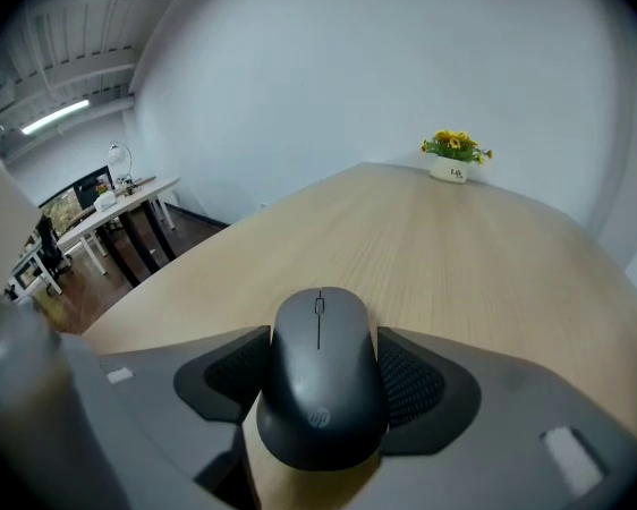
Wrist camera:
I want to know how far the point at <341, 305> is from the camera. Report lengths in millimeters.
Around 101 millimeters

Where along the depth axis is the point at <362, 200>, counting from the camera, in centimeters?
Around 31.5 centimeters

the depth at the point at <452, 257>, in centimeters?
Around 16.6 centimeters

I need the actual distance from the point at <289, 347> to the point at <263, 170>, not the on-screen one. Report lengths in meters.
Around 1.184 meters

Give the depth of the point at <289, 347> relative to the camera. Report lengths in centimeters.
Around 8.5 centimeters

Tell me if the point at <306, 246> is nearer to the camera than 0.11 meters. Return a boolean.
False

